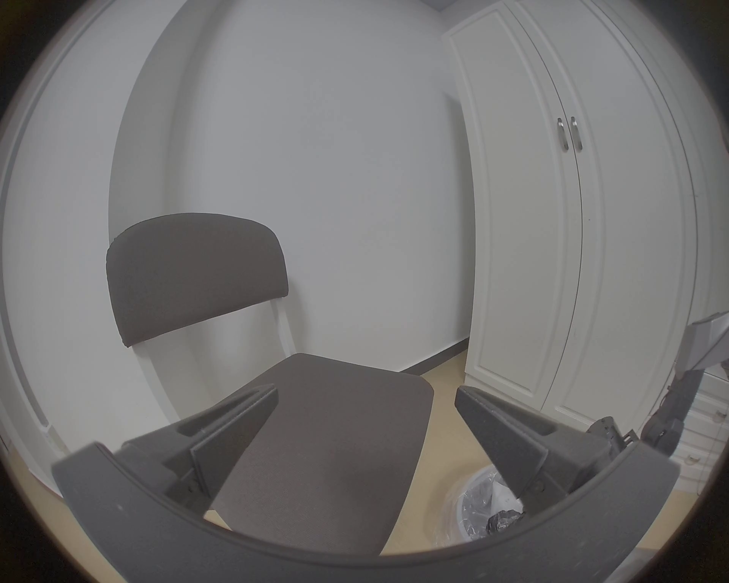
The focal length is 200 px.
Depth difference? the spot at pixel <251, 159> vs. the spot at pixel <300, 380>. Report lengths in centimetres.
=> about 9.2 centimeters
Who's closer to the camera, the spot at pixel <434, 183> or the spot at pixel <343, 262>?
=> the spot at pixel <343, 262>
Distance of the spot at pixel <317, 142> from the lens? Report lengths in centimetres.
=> about 56.1 centimeters
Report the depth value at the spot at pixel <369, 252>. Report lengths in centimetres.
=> about 73.3 centimeters
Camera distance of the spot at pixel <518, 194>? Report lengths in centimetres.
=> about 51.2 centimeters
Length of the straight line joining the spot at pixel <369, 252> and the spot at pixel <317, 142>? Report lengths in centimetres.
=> about 44.1 centimeters
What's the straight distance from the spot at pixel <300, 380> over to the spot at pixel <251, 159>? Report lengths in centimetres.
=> about 64.7 centimeters
